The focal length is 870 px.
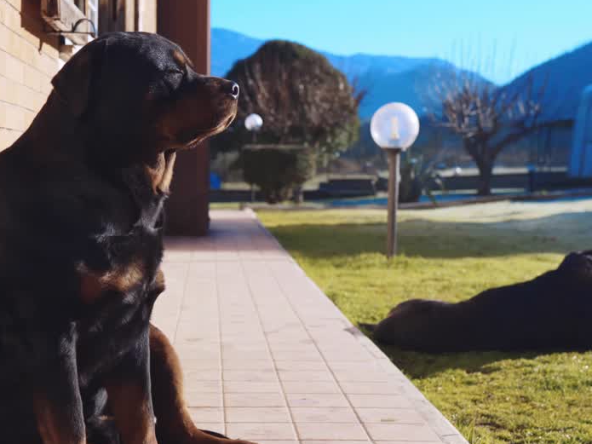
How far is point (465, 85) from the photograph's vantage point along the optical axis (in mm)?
39384

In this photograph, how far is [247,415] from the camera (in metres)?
3.57

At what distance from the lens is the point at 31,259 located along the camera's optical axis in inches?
87.1

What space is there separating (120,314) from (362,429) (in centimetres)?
142

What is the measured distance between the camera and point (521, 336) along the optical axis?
18.7 feet

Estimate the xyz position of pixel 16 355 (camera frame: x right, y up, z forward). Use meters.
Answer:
(-0.75, -0.36, 2.29)

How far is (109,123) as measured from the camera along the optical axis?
7.55ft

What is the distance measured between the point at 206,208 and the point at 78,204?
10623mm

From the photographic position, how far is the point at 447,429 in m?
3.38

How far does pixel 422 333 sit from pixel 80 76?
3.87 meters

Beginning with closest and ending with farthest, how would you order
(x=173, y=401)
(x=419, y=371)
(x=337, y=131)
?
(x=173, y=401)
(x=419, y=371)
(x=337, y=131)

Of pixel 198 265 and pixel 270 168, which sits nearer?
pixel 198 265

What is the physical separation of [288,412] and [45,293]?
1.68 meters

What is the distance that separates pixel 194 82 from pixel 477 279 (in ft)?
24.1

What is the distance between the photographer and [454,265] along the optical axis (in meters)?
10.7

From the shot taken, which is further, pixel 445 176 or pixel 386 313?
pixel 445 176

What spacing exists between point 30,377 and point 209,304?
443cm

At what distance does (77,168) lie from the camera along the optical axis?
90.3 inches

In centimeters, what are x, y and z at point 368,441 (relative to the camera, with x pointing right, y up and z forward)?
(27, -82, 323)

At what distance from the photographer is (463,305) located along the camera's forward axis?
583 cm

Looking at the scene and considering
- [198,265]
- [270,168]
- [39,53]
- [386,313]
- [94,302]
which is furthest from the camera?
[270,168]

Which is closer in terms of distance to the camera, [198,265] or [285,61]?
[198,265]

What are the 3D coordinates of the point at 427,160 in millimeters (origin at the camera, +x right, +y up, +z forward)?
(5735, 2682, 38456)
